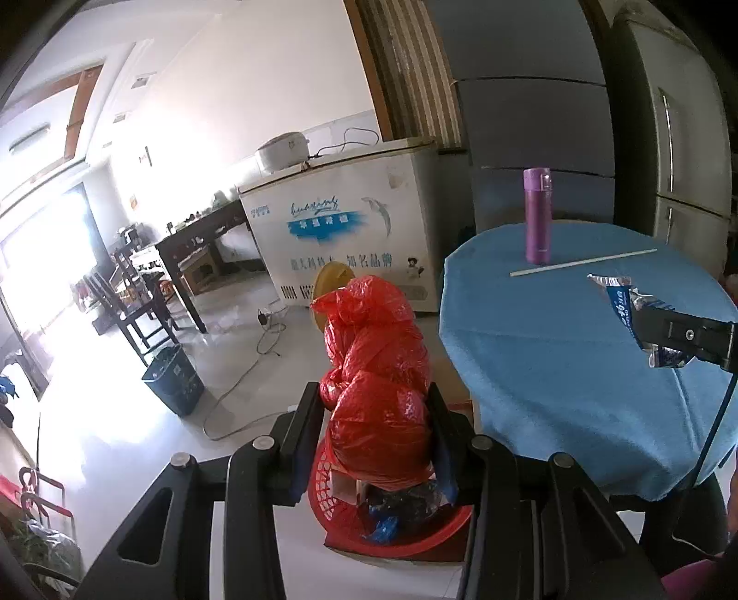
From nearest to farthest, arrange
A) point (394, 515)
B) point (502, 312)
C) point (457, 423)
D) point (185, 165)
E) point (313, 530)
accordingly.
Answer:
point (457, 423) < point (394, 515) < point (502, 312) < point (313, 530) < point (185, 165)

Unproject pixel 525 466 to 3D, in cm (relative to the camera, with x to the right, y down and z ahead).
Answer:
(4.6, 4.3, 6.4)

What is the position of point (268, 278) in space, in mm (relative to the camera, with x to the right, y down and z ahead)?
(-916, -360, 2473)

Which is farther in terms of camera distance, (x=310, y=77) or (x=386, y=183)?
(x=310, y=77)

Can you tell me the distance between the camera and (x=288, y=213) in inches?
54.27

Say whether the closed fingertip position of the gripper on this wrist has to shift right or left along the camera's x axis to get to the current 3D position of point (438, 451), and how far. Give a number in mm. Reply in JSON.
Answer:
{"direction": "right", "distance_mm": 22}

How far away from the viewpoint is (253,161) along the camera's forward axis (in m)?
1.978

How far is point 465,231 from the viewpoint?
1547 millimetres

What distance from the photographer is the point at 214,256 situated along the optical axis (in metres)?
2.909

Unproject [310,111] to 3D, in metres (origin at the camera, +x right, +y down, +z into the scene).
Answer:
(-0.403, -1.441, 1.562)

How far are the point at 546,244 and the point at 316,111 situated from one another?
5.858 ft

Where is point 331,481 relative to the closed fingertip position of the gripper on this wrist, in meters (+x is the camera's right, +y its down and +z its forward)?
(-0.051, 0.198, 0.220)

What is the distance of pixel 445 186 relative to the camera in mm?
1481

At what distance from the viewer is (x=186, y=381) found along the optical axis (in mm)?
1253

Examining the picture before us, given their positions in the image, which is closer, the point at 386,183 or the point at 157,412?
the point at 386,183

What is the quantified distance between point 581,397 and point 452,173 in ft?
4.849

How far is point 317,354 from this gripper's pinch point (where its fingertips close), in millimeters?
1335

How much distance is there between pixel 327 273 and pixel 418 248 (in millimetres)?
414

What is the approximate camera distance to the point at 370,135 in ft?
4.624

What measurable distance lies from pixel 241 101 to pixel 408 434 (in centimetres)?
264.4

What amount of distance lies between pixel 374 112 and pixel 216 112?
1.592 meters

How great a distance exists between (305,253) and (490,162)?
1.043 m

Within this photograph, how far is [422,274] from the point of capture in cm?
128.7

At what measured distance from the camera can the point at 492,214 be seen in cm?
92.8

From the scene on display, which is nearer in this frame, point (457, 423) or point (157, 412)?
point (457, 423)

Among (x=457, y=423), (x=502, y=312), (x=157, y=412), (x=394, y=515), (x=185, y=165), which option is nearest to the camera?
(x=457, y=423)

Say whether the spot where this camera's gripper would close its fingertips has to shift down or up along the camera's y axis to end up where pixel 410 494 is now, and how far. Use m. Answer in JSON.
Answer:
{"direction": "down", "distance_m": 0.199}
